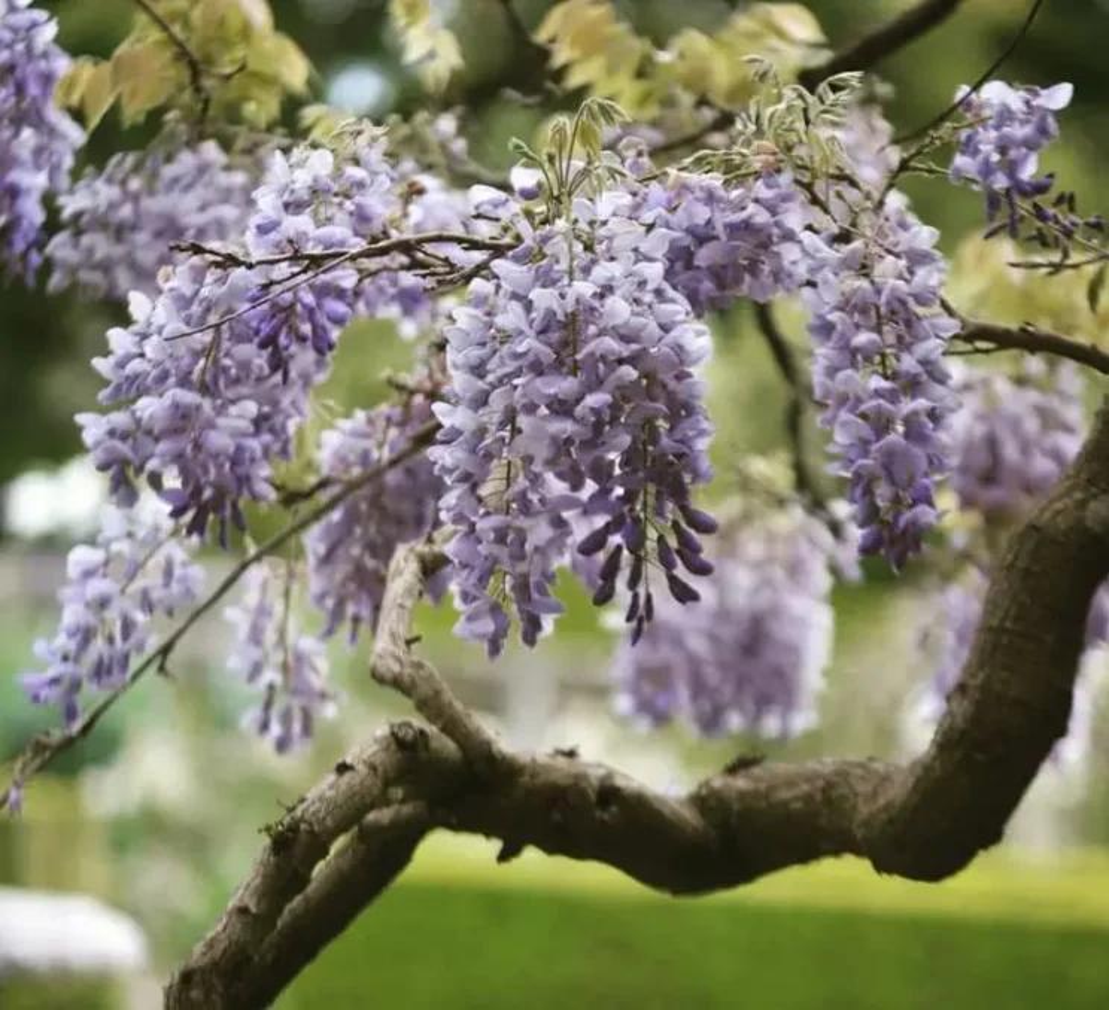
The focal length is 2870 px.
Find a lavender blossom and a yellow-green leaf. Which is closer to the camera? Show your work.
Lavender blossom: at (239, 344), depth ~ 131.6 cm
Yellow-green leaf: at (146, 76), depth ~ 154.2 cm
Compare the depths: 131.6 < 154.2
Closer: lavender blossom
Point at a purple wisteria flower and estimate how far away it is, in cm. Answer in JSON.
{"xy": [571, 420], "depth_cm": 119.5}
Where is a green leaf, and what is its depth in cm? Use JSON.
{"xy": [99, 94], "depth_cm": 152.7}
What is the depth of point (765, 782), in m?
1.501
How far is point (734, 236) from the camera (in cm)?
126.2
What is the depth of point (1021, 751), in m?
1.396
